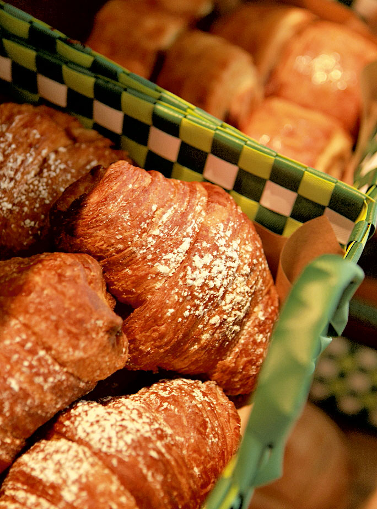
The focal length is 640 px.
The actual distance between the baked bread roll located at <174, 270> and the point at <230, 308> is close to 1.3 in.
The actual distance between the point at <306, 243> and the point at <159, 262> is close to 2.9 in.
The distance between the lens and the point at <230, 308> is 11.6 in.
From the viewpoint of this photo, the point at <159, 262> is 11.1 in away.
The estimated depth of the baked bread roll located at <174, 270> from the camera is 11.2 in.
